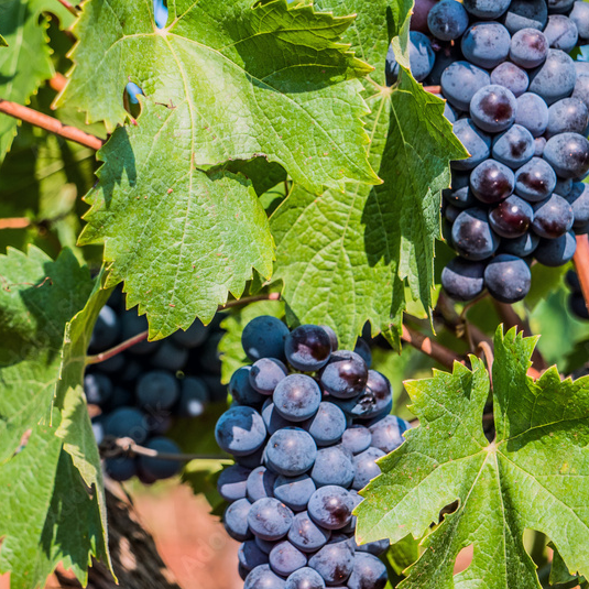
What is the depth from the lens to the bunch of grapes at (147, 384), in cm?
124.8
